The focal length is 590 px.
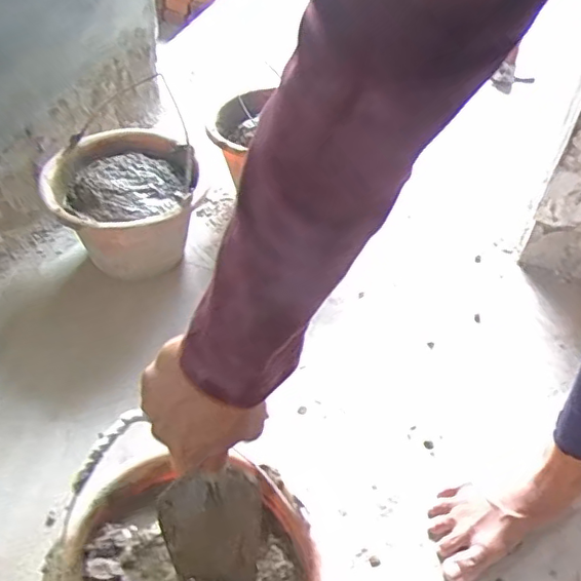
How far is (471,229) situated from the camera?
3.368ft

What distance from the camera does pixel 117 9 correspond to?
101.4cm

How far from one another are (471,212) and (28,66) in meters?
0.748

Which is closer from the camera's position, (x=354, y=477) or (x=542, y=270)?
(x=354, y=477)

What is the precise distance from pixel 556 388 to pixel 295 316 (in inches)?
25.61

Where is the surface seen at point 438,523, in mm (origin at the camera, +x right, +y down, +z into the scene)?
(181, 283, 713)

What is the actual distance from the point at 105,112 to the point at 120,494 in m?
0.735

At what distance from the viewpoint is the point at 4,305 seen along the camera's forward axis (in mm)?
896

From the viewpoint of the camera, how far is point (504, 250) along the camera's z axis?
1050 mm

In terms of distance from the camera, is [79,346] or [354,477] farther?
[79,346]

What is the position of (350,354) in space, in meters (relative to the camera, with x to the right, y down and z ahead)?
(0.088, 0.094, 0.861)

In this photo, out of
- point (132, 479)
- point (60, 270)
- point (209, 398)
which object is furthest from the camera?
point (60, 270)

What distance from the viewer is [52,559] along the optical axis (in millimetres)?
499

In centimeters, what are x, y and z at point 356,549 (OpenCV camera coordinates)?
(7.9, 30.8, 69.6)

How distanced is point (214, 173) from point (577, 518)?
4.630ft

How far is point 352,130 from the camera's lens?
0.300 metres

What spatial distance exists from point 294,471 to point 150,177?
495 millimetres

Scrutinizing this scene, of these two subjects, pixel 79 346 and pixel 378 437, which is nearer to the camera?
pixel 378 437

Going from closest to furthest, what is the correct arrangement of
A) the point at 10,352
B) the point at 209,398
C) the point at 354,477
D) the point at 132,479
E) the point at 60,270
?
the point at 209,398, the point at 132,479, the point at 354,477, the point at 10,352, the point at 60,270

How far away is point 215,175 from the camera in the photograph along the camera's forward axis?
1.832 metres

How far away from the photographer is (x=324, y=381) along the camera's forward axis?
0.832 metres

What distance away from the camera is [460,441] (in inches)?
31.73

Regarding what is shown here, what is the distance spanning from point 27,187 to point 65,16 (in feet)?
0.853
